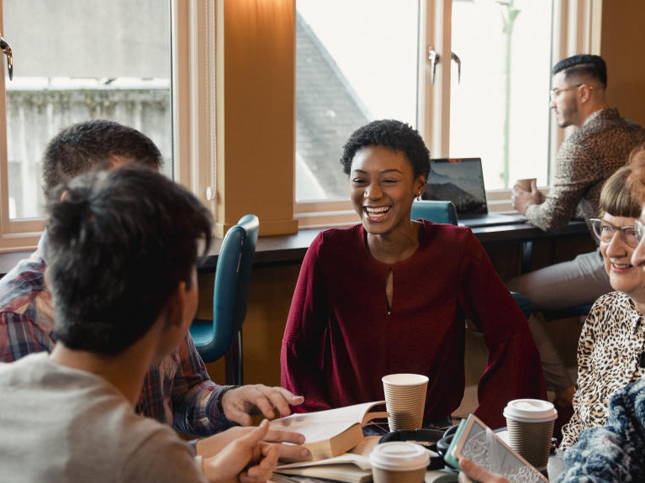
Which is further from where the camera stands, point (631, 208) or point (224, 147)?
point (224, 147)

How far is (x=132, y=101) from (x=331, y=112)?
889mm

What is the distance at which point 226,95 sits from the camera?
142 inches

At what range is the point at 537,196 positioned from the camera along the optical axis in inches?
163

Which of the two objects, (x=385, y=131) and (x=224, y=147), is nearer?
(x=385, y=131)

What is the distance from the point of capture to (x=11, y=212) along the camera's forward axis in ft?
11.2

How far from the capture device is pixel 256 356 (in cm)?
377

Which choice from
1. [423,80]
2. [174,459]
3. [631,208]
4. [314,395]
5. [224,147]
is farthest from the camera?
[423,80]

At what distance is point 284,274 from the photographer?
378 cm

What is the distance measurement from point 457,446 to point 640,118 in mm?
3791

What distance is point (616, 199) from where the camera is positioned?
2.03 meters

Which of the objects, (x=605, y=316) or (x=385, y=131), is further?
(x=385, y=131)

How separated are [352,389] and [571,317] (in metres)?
2.21

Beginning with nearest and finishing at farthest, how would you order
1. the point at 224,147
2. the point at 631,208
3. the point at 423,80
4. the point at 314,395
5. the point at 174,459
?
the point at 174,459 < the point at 631,208 < the point at 314,395 < the point at 224,147 < the point at 423,80

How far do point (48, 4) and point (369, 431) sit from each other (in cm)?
223

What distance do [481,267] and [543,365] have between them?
1806 millimetres

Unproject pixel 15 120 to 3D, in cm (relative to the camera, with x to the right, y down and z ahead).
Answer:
(-107, -42, 340)

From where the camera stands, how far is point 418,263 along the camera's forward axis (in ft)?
7.93

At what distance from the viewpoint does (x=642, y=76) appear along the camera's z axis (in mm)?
4845

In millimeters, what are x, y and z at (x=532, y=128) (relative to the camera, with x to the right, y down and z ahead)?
(1050, -563, 4734)

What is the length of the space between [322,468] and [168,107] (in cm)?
243

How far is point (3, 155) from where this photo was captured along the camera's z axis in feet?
11.0

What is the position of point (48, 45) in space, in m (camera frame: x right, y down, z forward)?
(-0.96, -0.69, 3.42)
